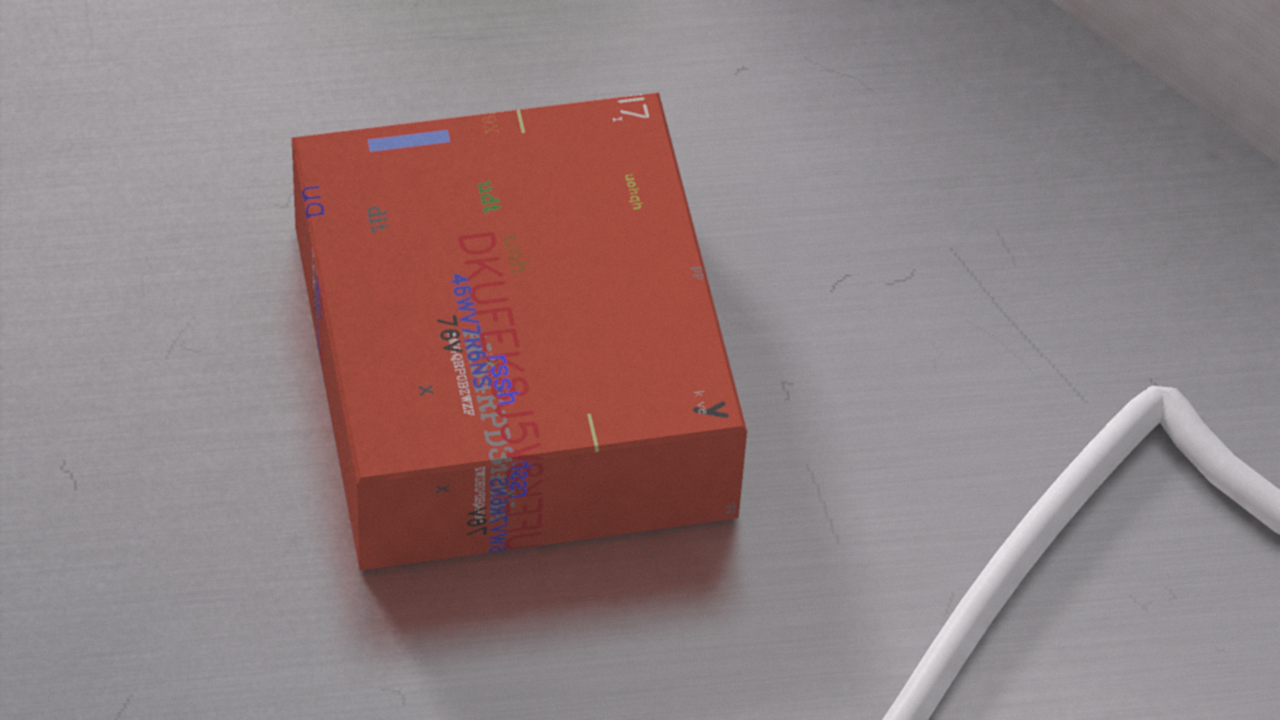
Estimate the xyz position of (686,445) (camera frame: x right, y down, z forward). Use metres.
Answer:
(0.008, 0.015, 0.759)

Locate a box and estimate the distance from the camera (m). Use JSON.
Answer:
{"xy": [515, 331], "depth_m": 0.770}

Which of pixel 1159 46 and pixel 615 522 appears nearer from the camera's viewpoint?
pixel 615 522

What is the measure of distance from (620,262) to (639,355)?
22 millimetres

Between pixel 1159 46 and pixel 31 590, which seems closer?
pixel 31 590

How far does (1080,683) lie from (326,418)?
0.150m

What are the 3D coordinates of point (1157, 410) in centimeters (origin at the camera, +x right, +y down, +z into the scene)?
(9.8, 1.0, 79.4)

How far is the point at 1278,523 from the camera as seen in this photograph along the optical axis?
0.780m

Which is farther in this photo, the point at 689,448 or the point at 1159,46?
the point at 1159,46

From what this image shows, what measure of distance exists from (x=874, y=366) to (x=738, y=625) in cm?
6.6

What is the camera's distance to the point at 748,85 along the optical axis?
33.33 inches

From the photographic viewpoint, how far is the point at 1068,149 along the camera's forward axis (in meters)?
0.840

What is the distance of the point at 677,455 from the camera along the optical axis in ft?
2.497

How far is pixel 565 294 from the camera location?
2.545 ft

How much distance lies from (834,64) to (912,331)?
0.227ft

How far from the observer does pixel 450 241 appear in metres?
0.782

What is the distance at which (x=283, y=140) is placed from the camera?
833mm

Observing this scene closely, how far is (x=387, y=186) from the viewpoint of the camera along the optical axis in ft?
2.591
